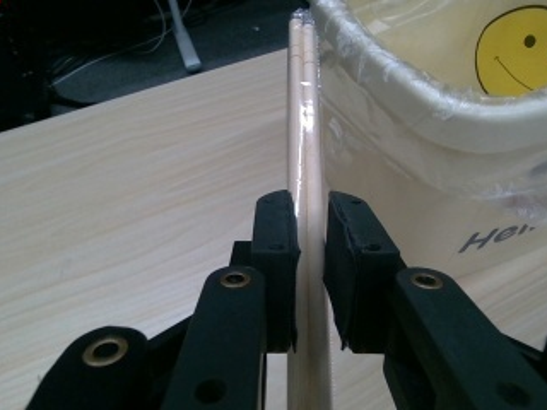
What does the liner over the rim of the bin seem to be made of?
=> It seems to be made of thin, clear plastic.
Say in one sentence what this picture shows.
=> Your black gripper is positioned around wrapped pale sticks, next to a cream bin lined with clear plastic on a light wooden-looking table.
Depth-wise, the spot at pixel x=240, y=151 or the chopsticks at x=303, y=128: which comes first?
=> the chopsticks at x=303, y=128
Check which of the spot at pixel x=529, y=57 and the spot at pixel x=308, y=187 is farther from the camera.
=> the spot at pixel x=529, y=57
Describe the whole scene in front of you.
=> Your black gripper jaws are on either side of a pair of pale sticks in a clear wrapper, above a light wood-grain tabletop. To the right is a cream-coloured bin with a clear plastic liner, with a yellow smiley face visible inside and dark lettering on its outside. Beyond the table, at the upper left, there is a dark floor with a grey metal leg and some cables.
